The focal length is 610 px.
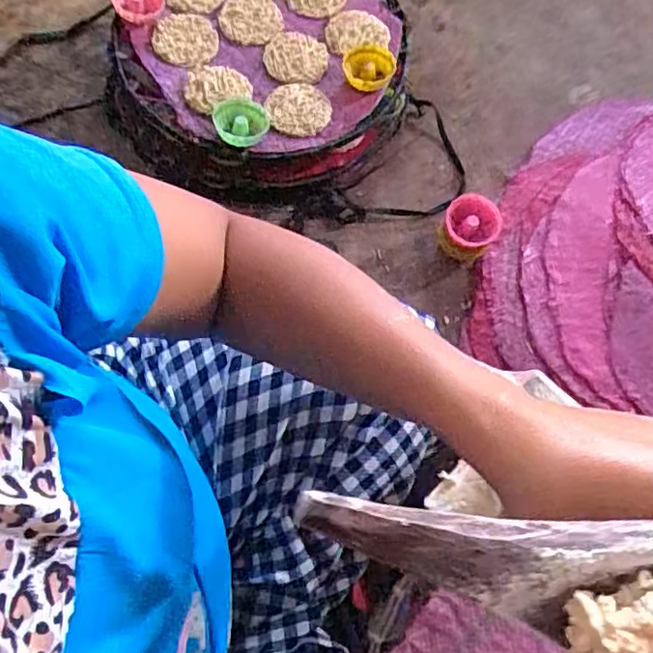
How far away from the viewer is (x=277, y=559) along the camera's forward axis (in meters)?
0.486

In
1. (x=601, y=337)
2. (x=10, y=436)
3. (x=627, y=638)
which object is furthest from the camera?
(x=601, y=337)

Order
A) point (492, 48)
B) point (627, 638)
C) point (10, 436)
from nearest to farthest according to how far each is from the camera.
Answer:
point (627, 638), point (10, 436), point (492, 48)

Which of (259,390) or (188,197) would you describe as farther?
(259,390)

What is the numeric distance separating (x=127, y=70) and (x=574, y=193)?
1.844 ft

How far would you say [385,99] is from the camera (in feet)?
2.426

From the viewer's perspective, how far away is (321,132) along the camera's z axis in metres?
0.715

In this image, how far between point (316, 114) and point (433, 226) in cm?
19.4

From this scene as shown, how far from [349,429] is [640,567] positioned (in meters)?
0.281

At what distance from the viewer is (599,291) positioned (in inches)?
28.93

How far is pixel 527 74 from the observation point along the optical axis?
0.857 metres

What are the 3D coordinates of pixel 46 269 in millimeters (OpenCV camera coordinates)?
(-106, -21, 230)

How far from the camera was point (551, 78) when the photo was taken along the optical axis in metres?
0.858

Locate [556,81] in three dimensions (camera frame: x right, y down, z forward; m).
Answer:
(0.322, -0.343, 0.858)

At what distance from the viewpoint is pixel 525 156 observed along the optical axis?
2.646 feet

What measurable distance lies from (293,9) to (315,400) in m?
0.561

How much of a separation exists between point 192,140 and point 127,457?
0.496 m

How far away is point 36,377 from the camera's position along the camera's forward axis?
0.226 meters

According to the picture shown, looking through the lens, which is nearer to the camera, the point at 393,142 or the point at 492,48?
the point at 393,142

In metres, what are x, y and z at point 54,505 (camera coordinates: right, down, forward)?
(-0.104, 0.068, 0.233)

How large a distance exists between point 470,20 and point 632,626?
2.818 feet

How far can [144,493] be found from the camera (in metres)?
0.297

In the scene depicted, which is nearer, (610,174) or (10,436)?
(10,436)
